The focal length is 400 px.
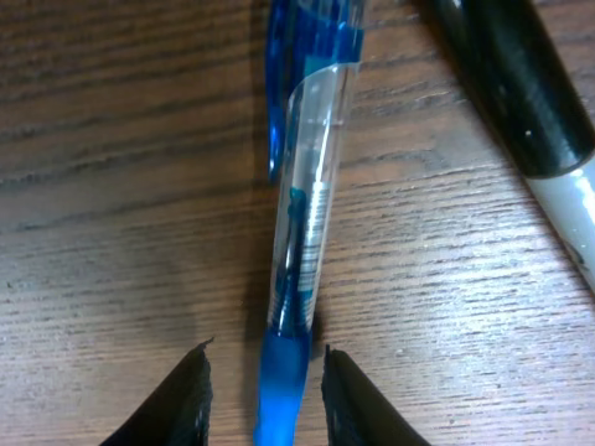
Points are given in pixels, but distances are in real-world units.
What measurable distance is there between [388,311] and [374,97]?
0.168ft

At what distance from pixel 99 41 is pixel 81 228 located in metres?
0.042

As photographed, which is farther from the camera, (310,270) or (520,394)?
(520,394)

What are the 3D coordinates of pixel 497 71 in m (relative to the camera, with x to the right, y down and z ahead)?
(0.034, -0.026, 0.070)

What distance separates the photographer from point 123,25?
0.241 feet

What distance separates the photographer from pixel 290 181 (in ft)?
0.261

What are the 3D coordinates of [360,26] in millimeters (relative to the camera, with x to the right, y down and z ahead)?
(11, -35, 73)

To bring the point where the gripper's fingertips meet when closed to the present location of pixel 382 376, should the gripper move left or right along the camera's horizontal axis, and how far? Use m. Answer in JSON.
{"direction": "right", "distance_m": 0.029}

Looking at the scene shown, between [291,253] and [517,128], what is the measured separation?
0.156ft

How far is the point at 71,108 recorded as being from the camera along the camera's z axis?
0.260 ft

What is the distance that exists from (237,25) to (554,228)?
75 millimetres

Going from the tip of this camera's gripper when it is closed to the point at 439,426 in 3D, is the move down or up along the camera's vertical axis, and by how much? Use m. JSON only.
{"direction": "down", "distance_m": 0.023}

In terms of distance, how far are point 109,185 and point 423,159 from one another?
0.068 metres

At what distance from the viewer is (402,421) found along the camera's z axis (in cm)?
6.3

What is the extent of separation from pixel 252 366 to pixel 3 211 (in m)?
0.072

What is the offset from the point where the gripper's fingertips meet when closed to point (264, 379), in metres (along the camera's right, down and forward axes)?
(-0.001, 0.004, 0.002)

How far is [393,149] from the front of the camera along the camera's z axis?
0.276 feet

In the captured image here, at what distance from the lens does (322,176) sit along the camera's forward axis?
0.079 m

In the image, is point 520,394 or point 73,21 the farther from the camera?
point 520,394

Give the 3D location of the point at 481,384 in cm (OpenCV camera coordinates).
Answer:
(4.9, 4.3, 11.0)

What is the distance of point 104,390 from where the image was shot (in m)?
0.111

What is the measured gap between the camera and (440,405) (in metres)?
0.113

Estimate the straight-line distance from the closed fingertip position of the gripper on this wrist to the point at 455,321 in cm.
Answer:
4.7

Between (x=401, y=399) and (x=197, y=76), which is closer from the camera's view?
(x=197, y=76)

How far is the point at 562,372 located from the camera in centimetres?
10.9
